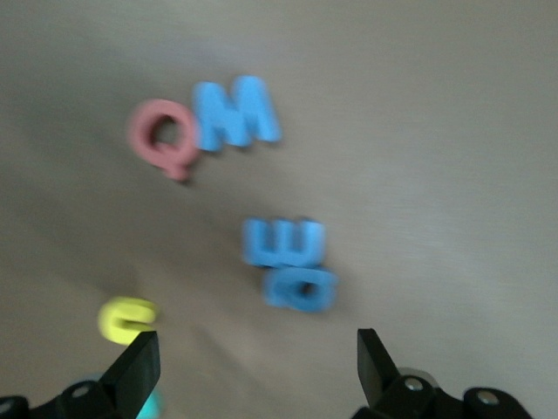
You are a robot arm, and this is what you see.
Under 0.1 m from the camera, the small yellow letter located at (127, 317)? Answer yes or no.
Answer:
no
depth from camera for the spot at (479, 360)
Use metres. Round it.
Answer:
0.19 m
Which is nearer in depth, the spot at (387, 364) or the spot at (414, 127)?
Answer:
the spot at (387, 364)
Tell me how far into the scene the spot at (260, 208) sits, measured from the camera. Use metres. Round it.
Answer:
0.18 m
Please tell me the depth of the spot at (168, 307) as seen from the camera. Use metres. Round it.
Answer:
0.18 m
